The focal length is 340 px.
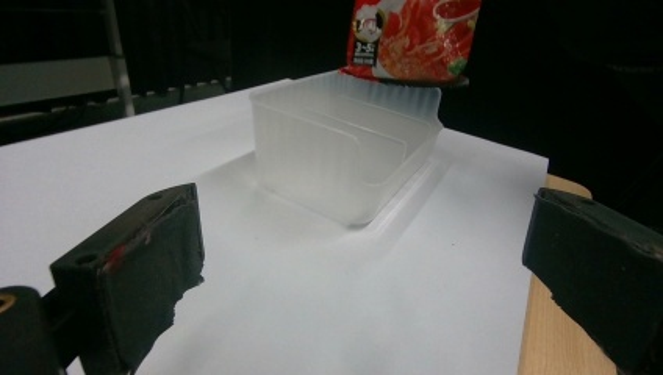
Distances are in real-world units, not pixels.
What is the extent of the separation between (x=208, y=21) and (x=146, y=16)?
0.41 metres

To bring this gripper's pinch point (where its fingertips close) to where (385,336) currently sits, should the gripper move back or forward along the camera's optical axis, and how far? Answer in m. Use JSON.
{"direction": "forward", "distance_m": 0.106}

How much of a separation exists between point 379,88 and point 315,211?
8.87 inches

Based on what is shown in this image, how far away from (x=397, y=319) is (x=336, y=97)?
11.93 inches

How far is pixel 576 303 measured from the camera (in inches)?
3.00

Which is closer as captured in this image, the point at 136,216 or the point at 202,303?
the point at 136,216

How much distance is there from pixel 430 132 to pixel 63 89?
1693 mm

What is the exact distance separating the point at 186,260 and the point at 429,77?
14.49 inches

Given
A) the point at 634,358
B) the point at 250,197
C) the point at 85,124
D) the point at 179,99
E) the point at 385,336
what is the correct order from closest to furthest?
the point at 634,358 < the point at 385,336 < the point at 250,197 < the point at 85,124 < the point at 179,99

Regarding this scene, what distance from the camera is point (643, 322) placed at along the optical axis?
0.06 m

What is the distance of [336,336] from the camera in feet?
0.70

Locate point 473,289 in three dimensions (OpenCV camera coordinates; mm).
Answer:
(112, 80, 263)

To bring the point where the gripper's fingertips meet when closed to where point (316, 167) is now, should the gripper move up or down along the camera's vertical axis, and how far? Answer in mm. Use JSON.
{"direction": "up", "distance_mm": 23}

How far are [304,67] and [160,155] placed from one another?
4.097ft

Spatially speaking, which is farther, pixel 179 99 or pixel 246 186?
pixel 179 99

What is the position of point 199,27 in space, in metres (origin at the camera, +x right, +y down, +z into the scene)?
(-0.883, -1.081, 2.274)

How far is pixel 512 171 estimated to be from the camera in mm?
463

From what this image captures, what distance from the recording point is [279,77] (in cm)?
159.7

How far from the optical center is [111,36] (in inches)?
57.74

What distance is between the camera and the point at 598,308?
7.1 centimetres

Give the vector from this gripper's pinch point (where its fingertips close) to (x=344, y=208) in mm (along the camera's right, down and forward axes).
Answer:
(2, 12, 188)

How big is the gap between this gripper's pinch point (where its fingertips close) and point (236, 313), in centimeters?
14.8

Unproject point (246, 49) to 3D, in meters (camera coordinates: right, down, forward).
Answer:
(-0.372, -0.614, 1.501)

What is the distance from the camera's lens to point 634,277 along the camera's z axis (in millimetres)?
63

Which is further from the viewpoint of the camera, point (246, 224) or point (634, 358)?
point (246, 224)

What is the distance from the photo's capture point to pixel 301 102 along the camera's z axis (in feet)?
1.27

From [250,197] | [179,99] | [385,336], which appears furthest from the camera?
[179,99]
